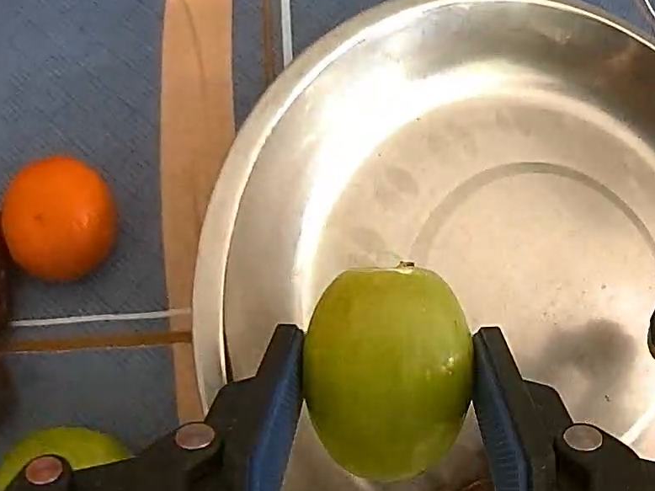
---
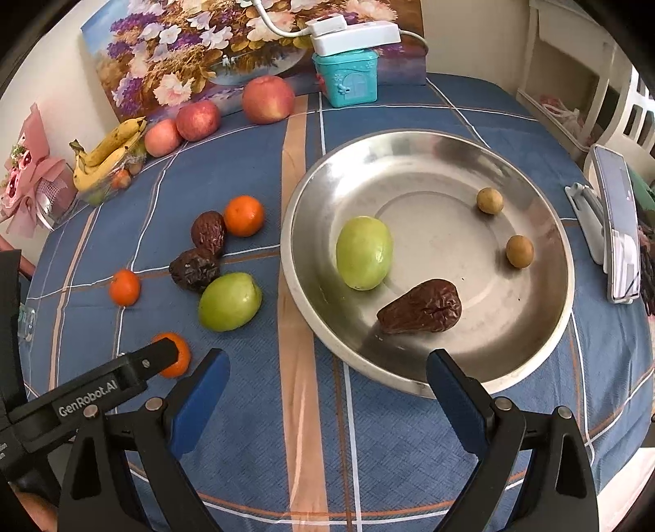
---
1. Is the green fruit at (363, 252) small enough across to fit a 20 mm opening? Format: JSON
{"value": false}
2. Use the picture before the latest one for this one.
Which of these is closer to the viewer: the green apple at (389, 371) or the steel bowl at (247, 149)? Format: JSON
{"value": "green apple"}
